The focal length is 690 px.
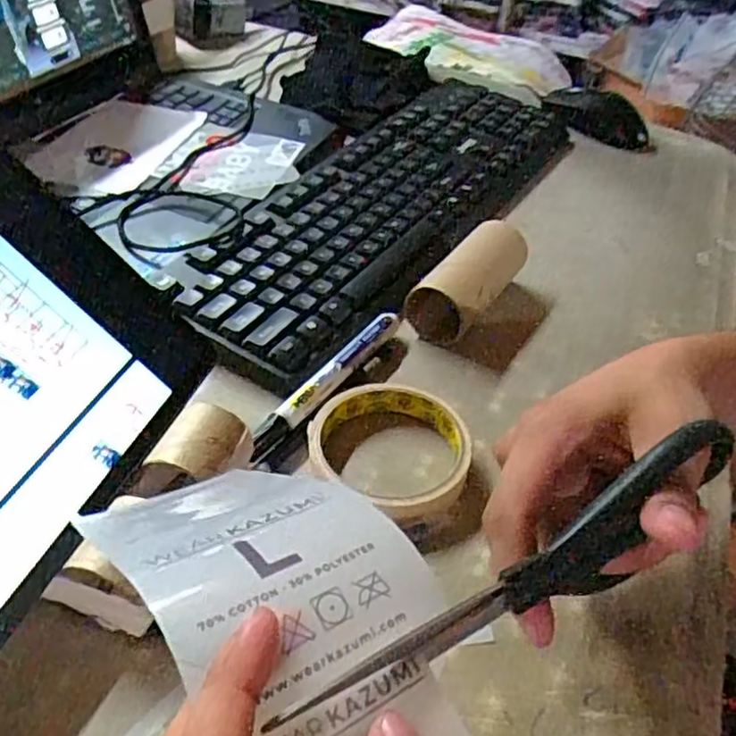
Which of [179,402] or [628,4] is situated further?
[628,4]

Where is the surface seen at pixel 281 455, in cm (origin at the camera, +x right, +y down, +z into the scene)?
(-4.6, 4.7, 36.9)

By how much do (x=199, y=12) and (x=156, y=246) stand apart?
1.274ft

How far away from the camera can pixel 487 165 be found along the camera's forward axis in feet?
1.95

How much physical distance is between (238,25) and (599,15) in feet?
6.46

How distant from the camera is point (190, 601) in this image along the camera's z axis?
191 millimetres

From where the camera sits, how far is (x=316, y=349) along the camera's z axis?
1.363 feet

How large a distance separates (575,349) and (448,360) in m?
0.09

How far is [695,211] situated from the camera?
60.9 centimetres

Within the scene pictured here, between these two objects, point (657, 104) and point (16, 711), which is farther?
point (657, 104)

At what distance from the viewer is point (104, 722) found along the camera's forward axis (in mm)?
269

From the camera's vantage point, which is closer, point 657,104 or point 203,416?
point 203,416

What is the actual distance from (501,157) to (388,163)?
10.7 cm

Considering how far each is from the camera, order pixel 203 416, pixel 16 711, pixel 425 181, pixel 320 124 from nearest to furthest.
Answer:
pixel 16 711 → pixel 203 416 → pixel 425 181 → pixel 320 124

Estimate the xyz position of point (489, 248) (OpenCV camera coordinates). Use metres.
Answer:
(0.082, -0.080, 0.464)

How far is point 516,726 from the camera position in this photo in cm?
27.9

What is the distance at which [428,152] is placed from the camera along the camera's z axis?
1.943ft

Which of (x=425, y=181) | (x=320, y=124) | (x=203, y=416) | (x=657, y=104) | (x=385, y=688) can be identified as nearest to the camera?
(x=385, y=688)

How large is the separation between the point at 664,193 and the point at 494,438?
368mm

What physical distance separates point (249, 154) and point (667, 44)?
2014mm

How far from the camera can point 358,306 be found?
445mm

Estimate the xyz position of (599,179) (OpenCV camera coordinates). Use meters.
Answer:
(0.214, -0.174, 0.637)

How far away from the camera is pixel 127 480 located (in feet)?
1.00
